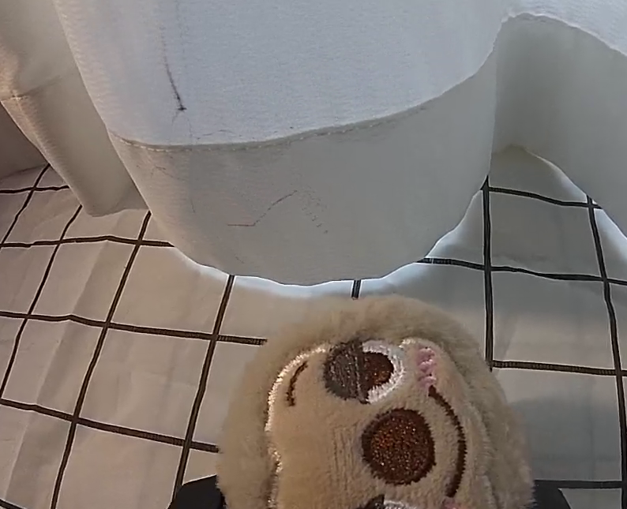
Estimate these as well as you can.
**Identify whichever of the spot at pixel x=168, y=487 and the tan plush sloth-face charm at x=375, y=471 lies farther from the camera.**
The spot at pixel x=168, y=487.

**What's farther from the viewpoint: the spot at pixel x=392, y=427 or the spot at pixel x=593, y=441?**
The spot at pixel x=593, y=441.

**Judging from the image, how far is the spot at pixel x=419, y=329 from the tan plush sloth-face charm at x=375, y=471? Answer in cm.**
Roughly 2.8 centimetres.

